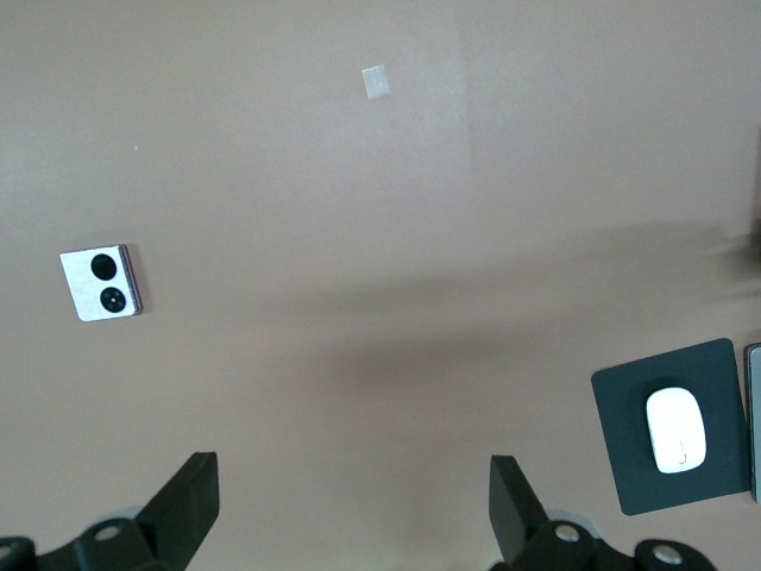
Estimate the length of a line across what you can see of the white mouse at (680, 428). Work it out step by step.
Real size ~ 6.0 cm
Endpoints: (649, 435), (703, 424)
Size in the image = sqrt((703 - 649)**2 + (435 - 424)**2) = 55 px
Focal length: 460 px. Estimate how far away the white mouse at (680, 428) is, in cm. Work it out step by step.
Distance from the camera = focal length * real size / size in the image = 460 * 6.0 / 55 = 50.2 cm
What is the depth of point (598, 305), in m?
0.523
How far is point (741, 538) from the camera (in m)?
0.579
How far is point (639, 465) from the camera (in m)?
0.563
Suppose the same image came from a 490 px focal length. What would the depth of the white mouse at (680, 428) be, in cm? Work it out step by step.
Distance from the camera = focal length * real size / size in the image = 490 * 6.0 / 55 = 53.5 cm
